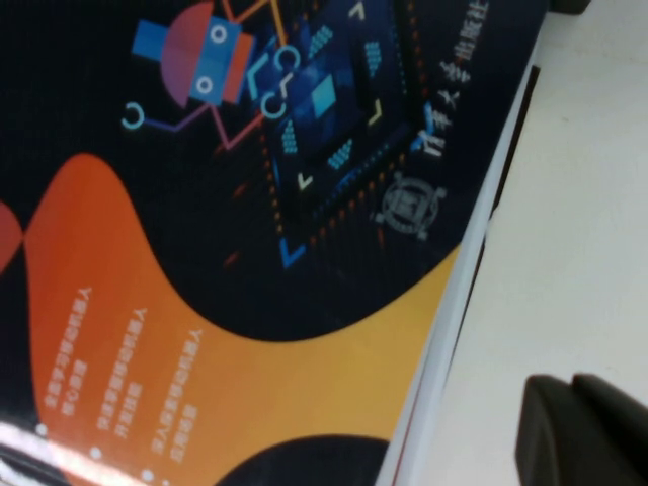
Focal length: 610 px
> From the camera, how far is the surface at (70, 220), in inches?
Around 6.4 inches.
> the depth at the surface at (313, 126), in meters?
Maybe 0.150 meters.
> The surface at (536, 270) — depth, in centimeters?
It's about 23.7 centimeters away.
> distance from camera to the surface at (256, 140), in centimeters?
15.3 centimeters, roughly.
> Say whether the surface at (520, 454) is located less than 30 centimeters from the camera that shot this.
yes
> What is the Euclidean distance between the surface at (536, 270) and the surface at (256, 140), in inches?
Estimated: 5.3 inches.
